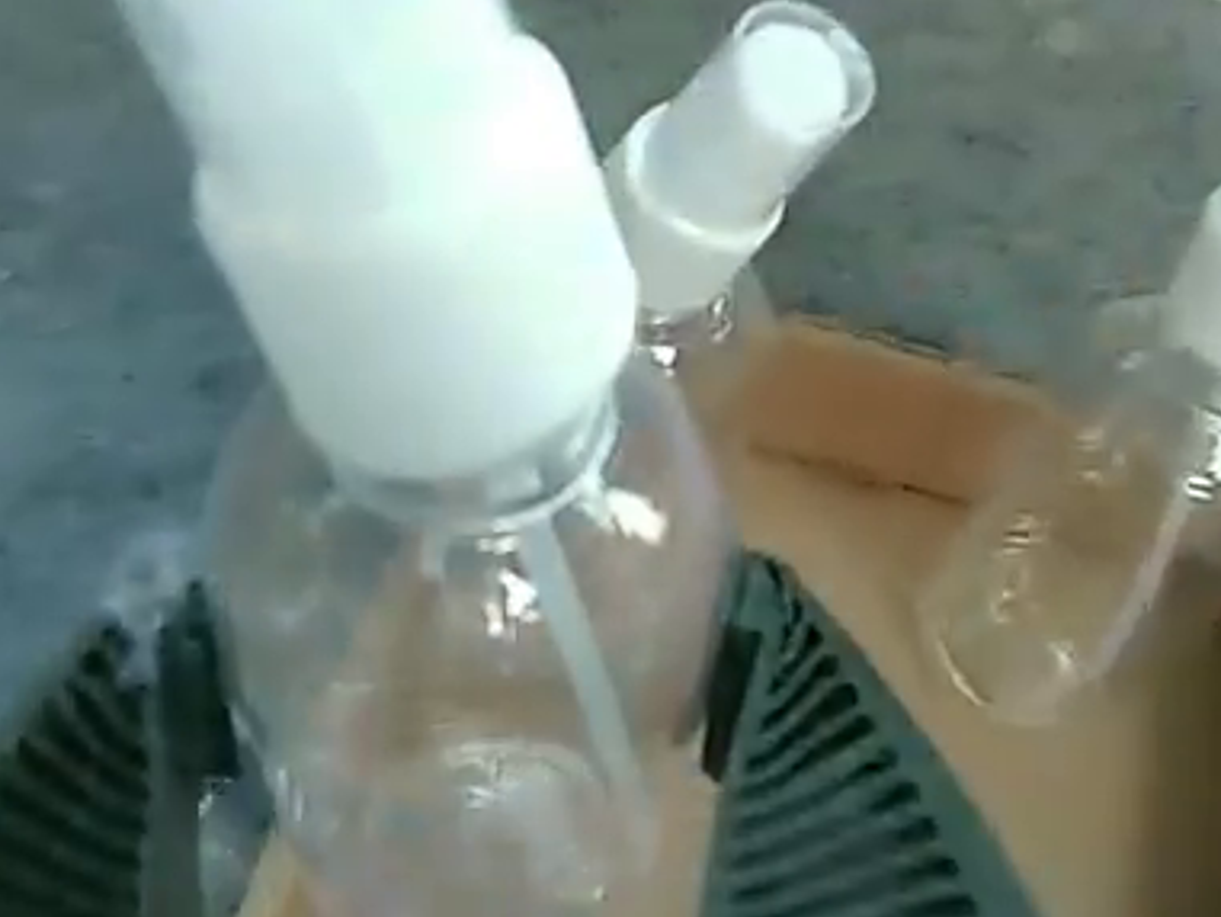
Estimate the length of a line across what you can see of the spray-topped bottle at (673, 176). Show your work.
Actual size ~ 2.3 cm
Endpoints: (614, 150), (778, 223)
Size in the image = sqrt((778 - 614)**2 + (223 - 150)**2) = 180 px
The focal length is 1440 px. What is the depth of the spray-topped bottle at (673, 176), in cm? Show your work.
Distance = focal length * actual size / size in the image = 1440 * 2.3 / 180 = 18.4 cm
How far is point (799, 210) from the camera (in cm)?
32.8
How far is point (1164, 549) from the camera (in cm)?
20.8
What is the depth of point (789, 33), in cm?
16.4
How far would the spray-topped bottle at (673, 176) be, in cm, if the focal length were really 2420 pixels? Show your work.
Distance = focal length * actual size / size in the image = 2420 * 2.3 / 180 = 30.9 cm
